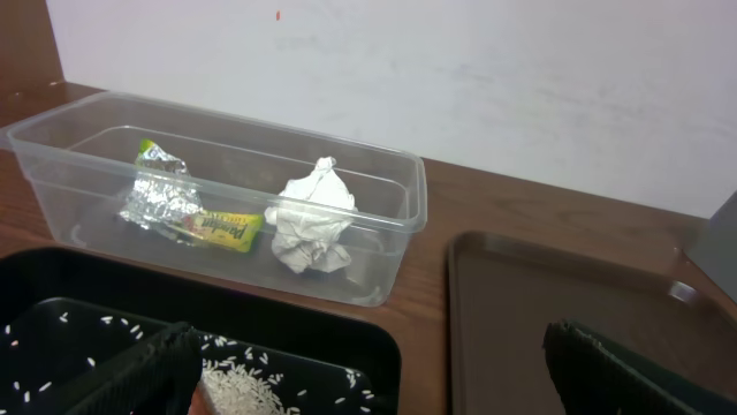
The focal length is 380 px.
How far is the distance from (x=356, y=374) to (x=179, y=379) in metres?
0.200

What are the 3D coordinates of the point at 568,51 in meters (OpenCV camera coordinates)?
(0.269, -0.214, 0.505)

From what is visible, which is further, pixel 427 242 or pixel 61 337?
pixel 427 242

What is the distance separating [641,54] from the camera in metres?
0.498

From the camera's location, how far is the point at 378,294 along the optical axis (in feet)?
1.031

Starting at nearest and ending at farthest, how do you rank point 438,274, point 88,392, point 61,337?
point 88,392, point 61,337, point 438,274

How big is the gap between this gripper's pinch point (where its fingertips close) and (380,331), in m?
0.163

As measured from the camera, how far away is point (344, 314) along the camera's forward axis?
12.23 inches

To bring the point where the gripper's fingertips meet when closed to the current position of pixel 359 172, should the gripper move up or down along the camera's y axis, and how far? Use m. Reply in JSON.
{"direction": "up", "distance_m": 0.070}

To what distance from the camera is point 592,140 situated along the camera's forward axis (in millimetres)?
566

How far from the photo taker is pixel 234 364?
25.4 centimetres

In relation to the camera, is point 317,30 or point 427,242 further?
point 317,30

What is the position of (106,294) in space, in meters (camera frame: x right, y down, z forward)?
(-0.191, 0.062, 0.267)

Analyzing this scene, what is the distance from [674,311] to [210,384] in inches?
17.85

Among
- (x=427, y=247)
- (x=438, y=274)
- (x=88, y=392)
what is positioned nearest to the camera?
(x=88, y=392)

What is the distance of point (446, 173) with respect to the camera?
1.892 ft

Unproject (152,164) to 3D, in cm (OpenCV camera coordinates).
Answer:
(-20.8, -4.2, 35.4)

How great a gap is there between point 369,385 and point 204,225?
0.170 metres

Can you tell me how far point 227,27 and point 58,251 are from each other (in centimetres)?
40.3

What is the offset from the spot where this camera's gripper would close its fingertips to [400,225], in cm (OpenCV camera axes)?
(2.1, -2.2, 16.8)

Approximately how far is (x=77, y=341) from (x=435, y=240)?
327 millimetres

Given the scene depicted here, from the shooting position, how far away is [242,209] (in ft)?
0.885

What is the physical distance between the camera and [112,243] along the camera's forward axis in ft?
1.026

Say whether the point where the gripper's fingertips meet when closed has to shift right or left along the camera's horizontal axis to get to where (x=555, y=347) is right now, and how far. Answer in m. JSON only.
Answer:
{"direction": "right", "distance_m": 0.048}

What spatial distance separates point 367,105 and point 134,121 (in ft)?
1.039

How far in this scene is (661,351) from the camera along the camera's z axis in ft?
1.121

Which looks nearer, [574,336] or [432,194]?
[574,336]
